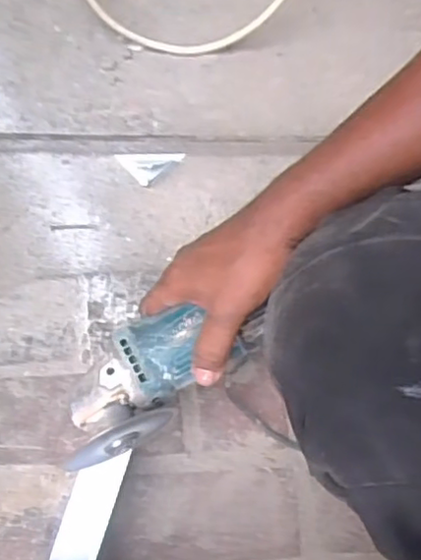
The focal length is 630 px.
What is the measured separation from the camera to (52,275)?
706 millimetres

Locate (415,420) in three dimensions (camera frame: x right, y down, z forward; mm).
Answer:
(84, 60, 264)

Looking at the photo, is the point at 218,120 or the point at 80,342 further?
the point at 218,120

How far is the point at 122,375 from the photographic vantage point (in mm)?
475

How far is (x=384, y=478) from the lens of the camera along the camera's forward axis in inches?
10.86

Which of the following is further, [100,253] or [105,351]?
[100,253]

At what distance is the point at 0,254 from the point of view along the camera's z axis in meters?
0.716

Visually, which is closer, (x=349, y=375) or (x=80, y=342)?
(x=349, y=375)

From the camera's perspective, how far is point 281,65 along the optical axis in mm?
858

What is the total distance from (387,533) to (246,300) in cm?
20.7

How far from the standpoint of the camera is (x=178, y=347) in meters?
0.481

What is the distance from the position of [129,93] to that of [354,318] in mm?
624

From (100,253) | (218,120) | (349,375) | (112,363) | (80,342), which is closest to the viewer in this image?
(349,375)

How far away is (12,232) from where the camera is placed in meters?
0.730

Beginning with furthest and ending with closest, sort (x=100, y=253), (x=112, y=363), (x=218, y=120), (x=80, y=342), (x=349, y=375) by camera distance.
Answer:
(x=218, y=120), (x=100, y=253), (x=80, y=342), (x=112, y=363), (x=349, y=375)

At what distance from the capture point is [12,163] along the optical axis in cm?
76.6

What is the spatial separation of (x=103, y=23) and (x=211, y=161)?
0.226 metres

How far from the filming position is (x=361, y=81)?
0.853 meters

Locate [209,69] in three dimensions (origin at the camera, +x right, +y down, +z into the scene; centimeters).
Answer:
(-0.7, -25.0, 85.0)

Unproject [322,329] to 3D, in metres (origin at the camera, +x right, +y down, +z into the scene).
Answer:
(0.047, 0.023, 0.275)

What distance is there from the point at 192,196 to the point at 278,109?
6.15 inches

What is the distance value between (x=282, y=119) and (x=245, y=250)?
409mm

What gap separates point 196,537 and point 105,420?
0.629ft
